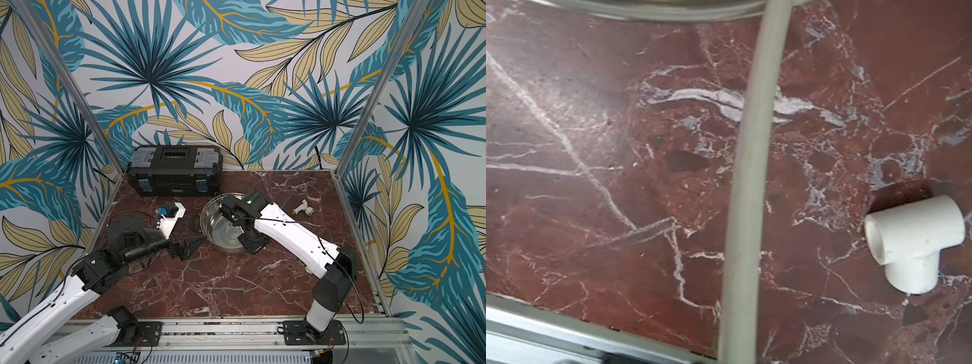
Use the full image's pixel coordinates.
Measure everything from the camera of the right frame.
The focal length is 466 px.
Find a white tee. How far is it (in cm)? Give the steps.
Location: (916, 239)
Edge pixels: (875, 260), (966, 234)
Size in the image = √((966 − 875)² + (260 − 234)²) = 95 px
True size ≈ 6.7 cm
Distance from the camera = focal length × true size ÷ size in the image = 466 × 6.7 ÷ 95 = 32.9 cm
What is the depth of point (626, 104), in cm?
26.6
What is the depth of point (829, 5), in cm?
27.2
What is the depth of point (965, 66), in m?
0.315
